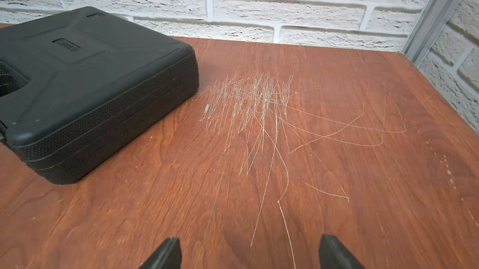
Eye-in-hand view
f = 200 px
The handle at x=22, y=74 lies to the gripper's left.
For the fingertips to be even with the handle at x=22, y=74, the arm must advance 14.0 cm.
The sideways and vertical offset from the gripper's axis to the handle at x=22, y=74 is 22.8 cm left and 4.7 cm up.
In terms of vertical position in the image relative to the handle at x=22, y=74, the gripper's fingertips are further down.
